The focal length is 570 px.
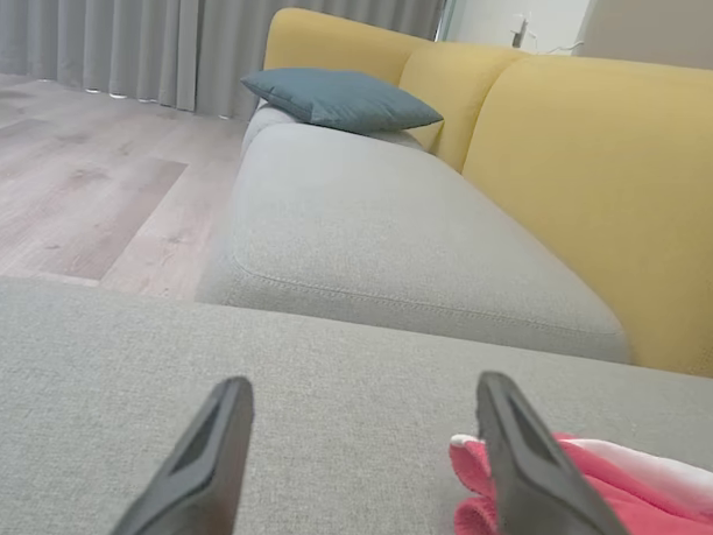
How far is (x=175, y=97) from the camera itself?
11.817ft

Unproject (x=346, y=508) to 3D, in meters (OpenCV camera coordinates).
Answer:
(-0.005, 0.118, 0.267)

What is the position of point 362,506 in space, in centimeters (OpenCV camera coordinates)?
(0.3, 11.9, 27.1)

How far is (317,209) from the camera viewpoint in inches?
32.44

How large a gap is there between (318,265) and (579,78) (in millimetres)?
802

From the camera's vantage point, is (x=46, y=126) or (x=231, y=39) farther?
(x=231, y=39)

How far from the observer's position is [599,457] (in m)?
0.26

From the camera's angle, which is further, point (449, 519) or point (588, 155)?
point (588, 155)

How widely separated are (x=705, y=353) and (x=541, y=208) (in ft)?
1.70

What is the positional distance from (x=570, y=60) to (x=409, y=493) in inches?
51.11

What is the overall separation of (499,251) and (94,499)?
697mm

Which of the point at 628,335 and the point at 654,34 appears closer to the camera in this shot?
the point at 628,335

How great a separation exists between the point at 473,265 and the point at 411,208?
202mm

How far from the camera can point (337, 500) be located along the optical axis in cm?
27.2

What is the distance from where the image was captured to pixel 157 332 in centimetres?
40.4

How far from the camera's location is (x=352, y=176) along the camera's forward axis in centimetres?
107.7

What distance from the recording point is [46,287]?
45.5 centimetres

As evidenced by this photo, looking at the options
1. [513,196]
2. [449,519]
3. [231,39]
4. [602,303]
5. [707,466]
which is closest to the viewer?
[449,519]

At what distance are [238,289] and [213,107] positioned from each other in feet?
10.75

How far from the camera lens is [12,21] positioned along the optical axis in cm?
338.8

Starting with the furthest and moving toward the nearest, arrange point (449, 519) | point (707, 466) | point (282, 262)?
point (282, 262)
point (707, 466)
point (449, 519)

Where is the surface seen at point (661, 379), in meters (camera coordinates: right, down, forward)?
(0.281, 0.102, 0.510)

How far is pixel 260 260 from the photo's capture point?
0.67 m
